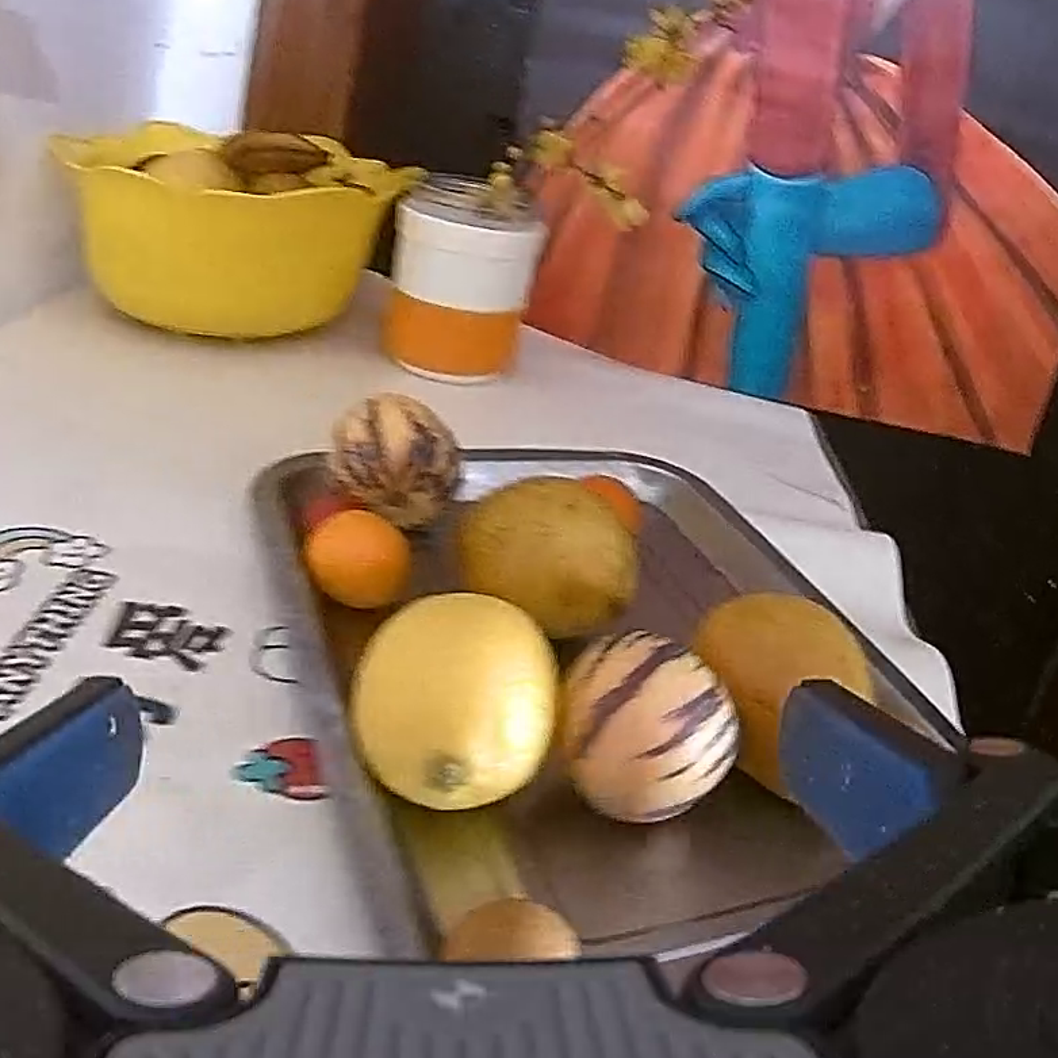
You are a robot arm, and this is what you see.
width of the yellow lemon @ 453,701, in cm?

5.3 cm

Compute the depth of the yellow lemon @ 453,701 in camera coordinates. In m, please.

0.241 m

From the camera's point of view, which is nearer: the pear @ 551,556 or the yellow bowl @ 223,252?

The pear

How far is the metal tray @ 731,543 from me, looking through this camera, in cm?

41.1 cm

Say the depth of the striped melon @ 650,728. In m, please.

0.246 m

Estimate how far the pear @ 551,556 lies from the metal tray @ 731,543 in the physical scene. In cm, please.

12.3 cm

